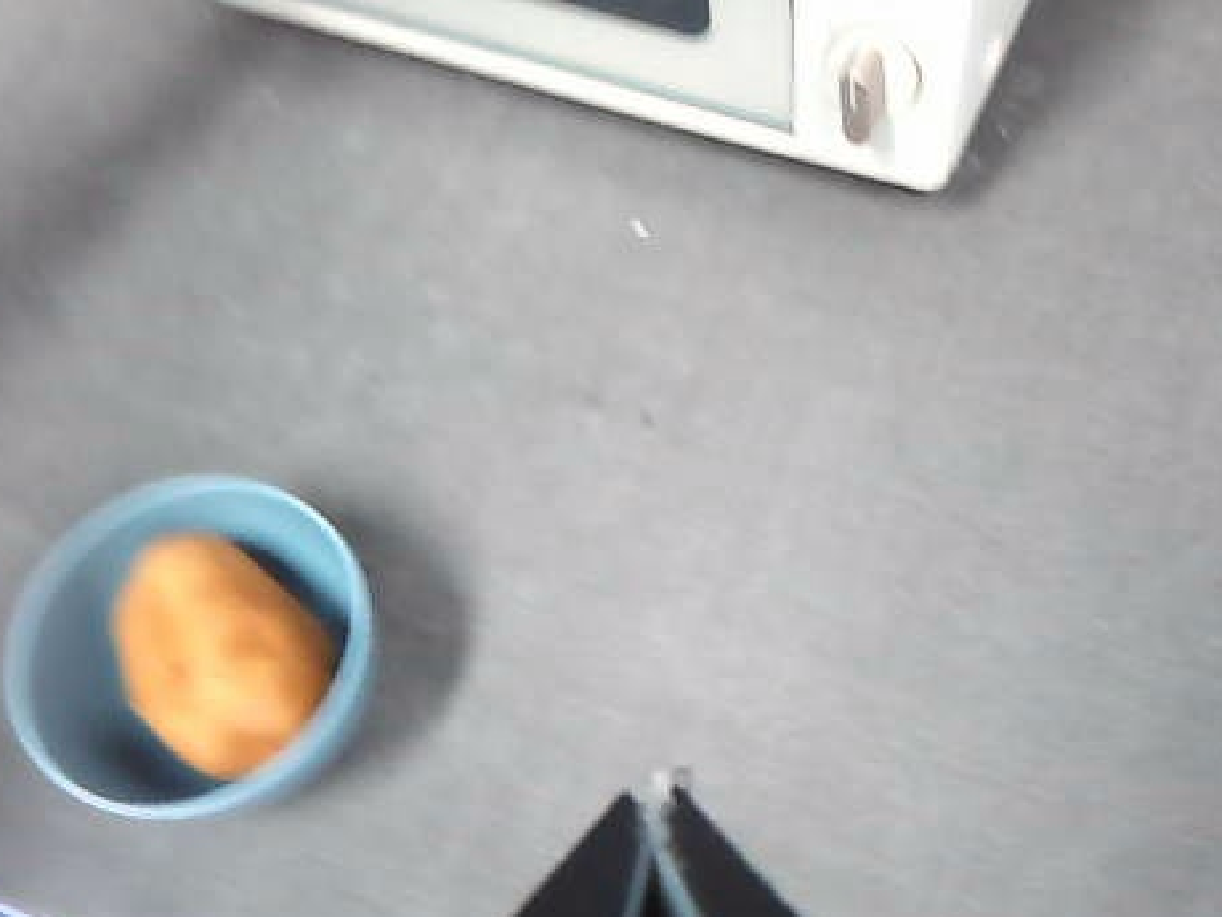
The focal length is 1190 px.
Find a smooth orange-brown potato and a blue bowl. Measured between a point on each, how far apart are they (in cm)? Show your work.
Smooth orange-brown potato: at (224, 657), depth ≈ 39.5 cm
Blue bowl: at (83, 737), depth ≈ 41.4 cm
Difference in the image plane ≈ 6.2 cm
Depth difference = 41.4 − 39.5 = 1.9 cm
Total distance = √(difference in the image plane² + depth difference²) = √(6.2² + 1.9²) = 6.5 cm
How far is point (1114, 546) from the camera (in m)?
0.441
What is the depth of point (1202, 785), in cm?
40.3
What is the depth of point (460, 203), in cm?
53.9
